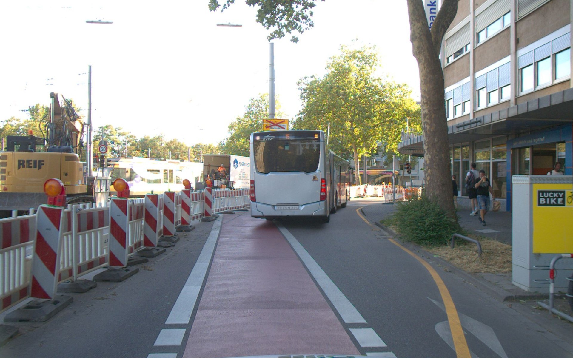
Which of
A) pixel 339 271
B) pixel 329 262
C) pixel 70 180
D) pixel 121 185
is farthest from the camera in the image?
pixel 121 185

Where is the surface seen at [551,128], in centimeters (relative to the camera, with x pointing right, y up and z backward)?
(875, 154, -1621)

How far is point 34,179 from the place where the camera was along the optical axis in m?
16.1

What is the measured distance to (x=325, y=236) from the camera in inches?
527

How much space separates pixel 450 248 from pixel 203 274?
5.27m

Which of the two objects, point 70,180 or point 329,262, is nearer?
point 329,262

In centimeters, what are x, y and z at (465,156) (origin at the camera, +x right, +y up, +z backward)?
(823, 89, -2281)

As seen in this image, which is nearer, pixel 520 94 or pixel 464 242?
pixel 464 242

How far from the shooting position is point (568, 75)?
51.7ft

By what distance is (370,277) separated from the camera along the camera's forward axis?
7.84 m

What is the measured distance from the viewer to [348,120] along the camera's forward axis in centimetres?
4599

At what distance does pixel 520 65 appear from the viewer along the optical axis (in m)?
18.6

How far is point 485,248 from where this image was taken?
10.3m

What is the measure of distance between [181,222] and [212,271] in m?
6.52

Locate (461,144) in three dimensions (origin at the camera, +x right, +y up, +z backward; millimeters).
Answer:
(8207, 1461, -23231)

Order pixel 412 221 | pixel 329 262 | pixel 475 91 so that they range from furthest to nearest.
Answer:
1. pixel 475 91
2. pixel 412 221
3. pixel 329 262

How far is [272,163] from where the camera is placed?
1509cm

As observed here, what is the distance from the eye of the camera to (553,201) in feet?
21.3

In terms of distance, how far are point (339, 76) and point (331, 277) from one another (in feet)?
125

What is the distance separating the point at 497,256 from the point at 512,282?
7.89 ft

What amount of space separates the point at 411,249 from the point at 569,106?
6.02 metres

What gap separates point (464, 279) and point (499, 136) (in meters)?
14.3

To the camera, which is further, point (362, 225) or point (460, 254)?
point (362, 225)
